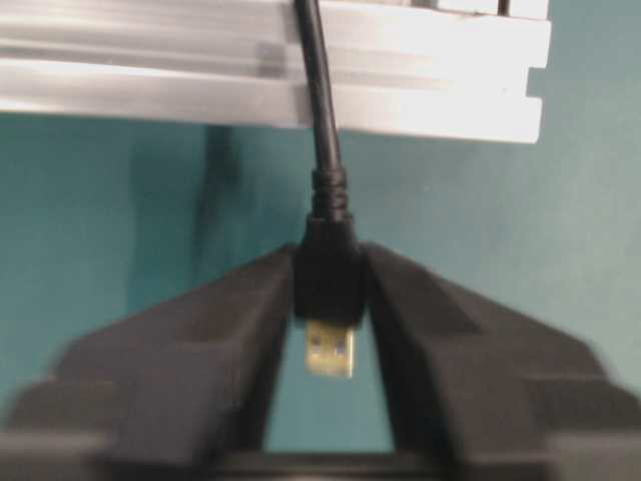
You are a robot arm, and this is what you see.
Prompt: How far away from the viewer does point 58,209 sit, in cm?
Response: 16.9 centimetres.

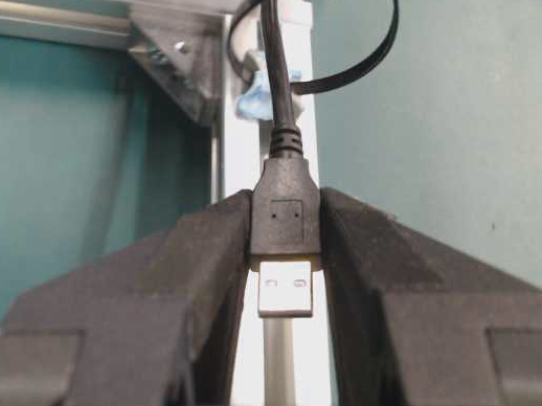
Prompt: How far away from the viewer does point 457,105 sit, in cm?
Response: 27.1 centimetres.

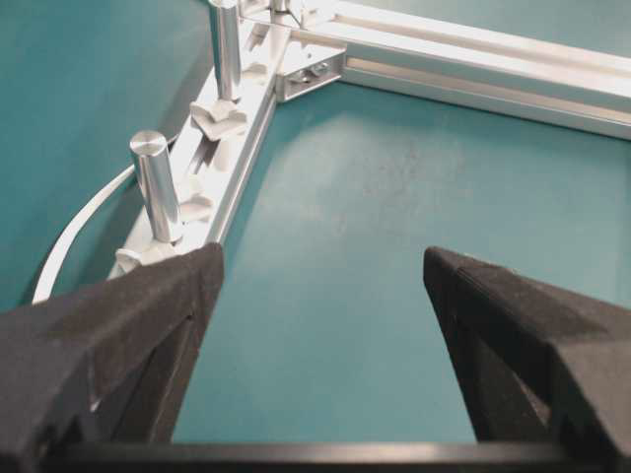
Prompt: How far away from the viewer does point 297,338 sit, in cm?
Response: 25.4 centimetres.

